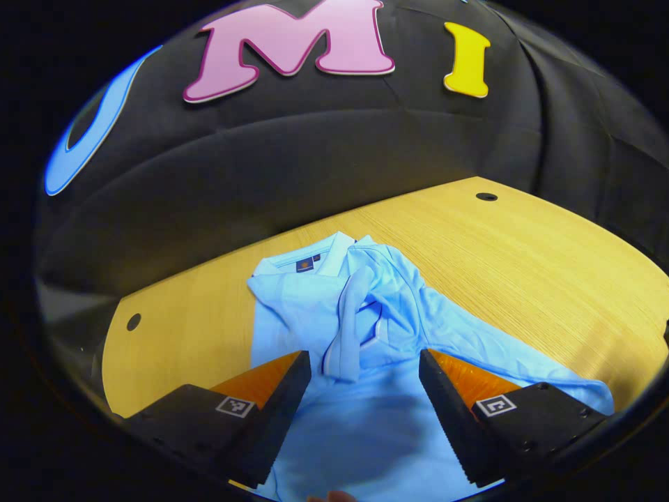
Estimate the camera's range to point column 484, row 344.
14.4 centimeters, roughly.
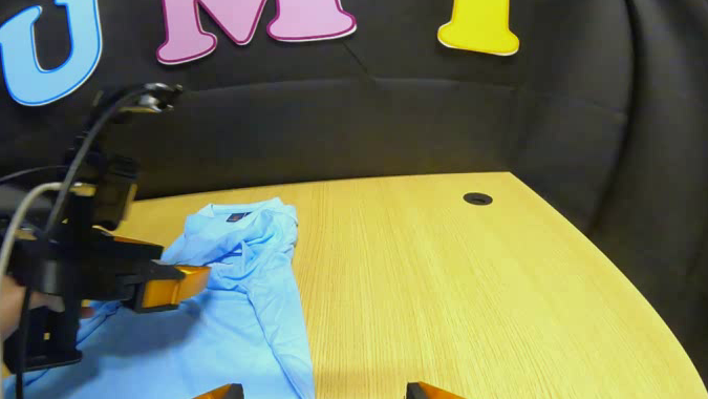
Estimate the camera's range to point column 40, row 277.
13.8 centimeters, roughly.
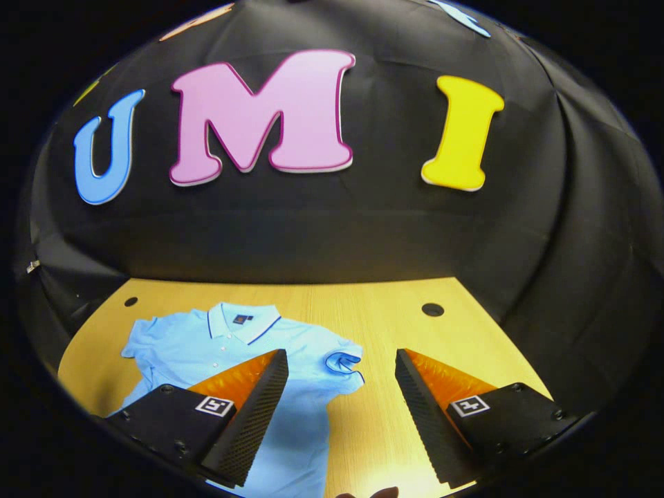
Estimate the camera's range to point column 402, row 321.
41.1 centimeters, roughly.
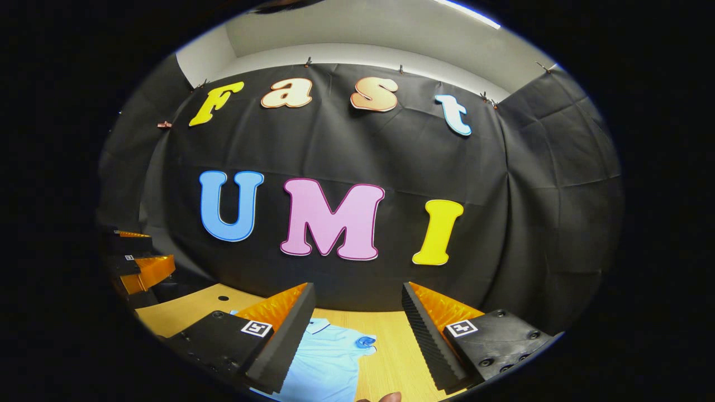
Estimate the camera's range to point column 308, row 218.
63.6 centimeters, roughly.
